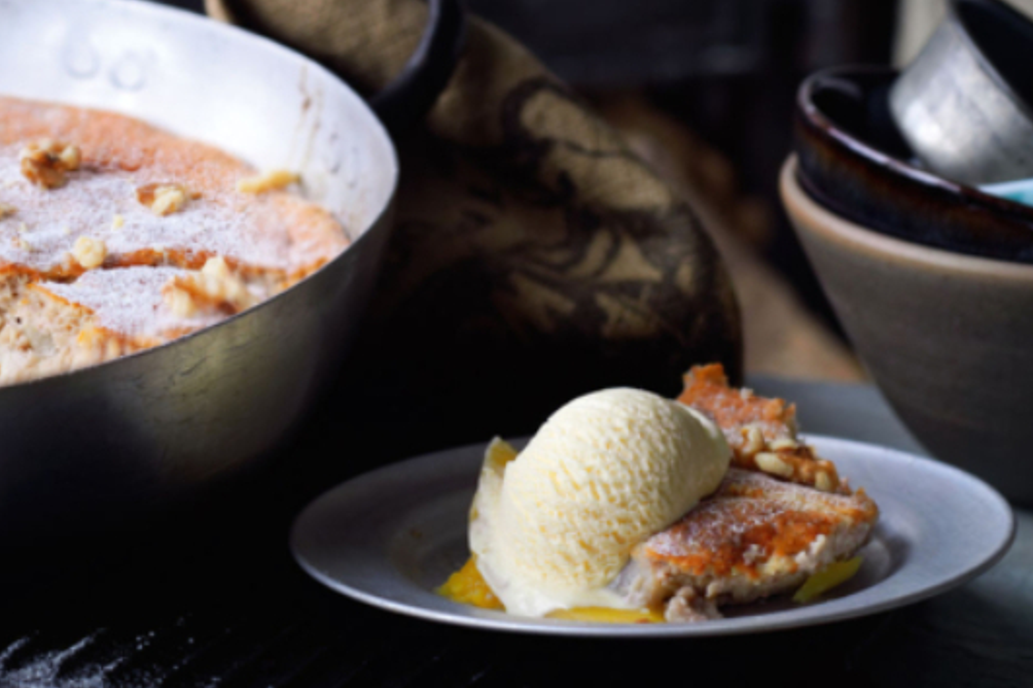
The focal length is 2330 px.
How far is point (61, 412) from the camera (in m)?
0.510
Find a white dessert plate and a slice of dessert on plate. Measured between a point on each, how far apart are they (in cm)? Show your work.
White dessert plate: pixel (432, 525), depth ≈ 58.2 cm
Slice of dessert on plate: pixel (658, 512), depth ≈ 53.1 cm
Offset across the image ≈ 4.8 cm
Depth offset = 58.2 - 53.1 = 5.1 cm
Total distance = sqrt(offset across the image^2 + depth offset^2) = sqrt(4.8^2 + 5.1^2) = 7.0 cm
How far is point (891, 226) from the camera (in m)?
0.606
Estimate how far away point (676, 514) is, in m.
0.535
